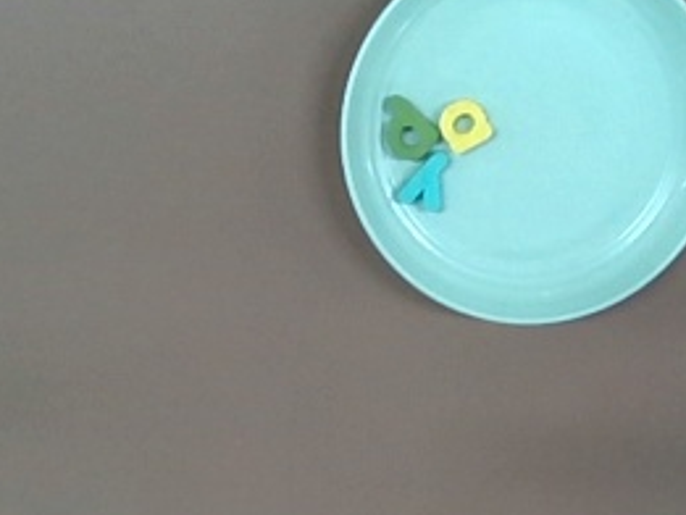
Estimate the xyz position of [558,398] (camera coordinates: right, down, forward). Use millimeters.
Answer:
(126, 82, 584)

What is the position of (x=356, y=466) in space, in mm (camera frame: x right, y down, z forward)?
(8, 125, 602)

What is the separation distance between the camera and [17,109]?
0.56m

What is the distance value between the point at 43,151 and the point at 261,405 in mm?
186

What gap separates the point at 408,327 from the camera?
22.84 inches

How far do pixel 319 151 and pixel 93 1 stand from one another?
0.14 metres

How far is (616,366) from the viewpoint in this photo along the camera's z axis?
0.58 metres

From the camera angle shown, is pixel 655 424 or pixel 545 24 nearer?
pixel 545 24

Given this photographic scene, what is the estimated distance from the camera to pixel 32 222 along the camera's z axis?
0.58m

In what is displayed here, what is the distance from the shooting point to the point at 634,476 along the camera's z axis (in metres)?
0.59

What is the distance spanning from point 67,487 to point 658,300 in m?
0.37

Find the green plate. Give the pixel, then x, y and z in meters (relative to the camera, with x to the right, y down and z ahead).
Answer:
(613, 216), at (0.148, -0.022, 0.552)

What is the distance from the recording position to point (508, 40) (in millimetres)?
535

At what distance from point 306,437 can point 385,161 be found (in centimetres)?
17.2

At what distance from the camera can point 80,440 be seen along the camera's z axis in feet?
2.00

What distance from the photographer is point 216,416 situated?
0.60 metres

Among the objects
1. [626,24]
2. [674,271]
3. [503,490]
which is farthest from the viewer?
[503,490]

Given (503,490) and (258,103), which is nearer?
(258,103)
